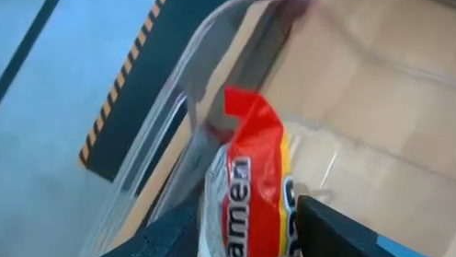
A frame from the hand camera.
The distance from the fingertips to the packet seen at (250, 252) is 2 cm.
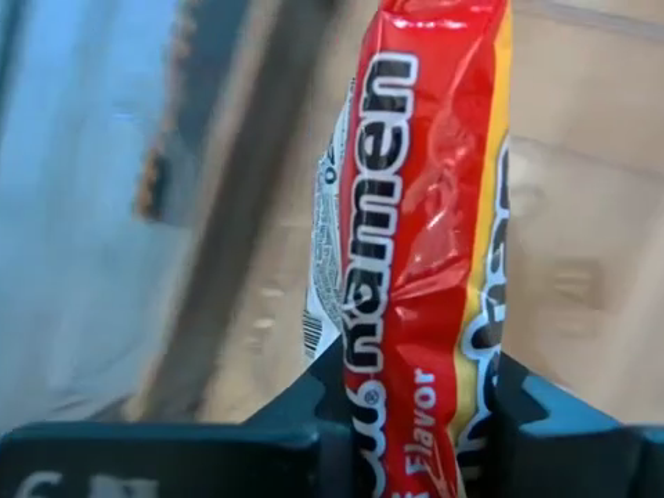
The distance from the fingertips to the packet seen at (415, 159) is 6 cm.
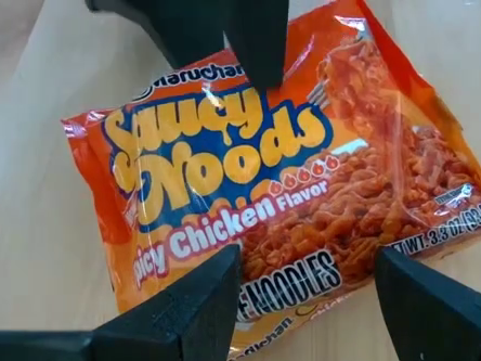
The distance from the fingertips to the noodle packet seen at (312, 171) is 3 cm.
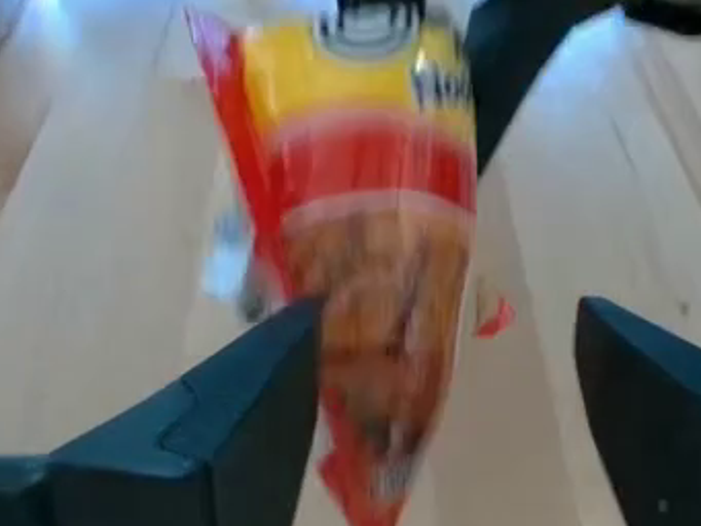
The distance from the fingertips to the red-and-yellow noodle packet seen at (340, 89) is 5 cm.
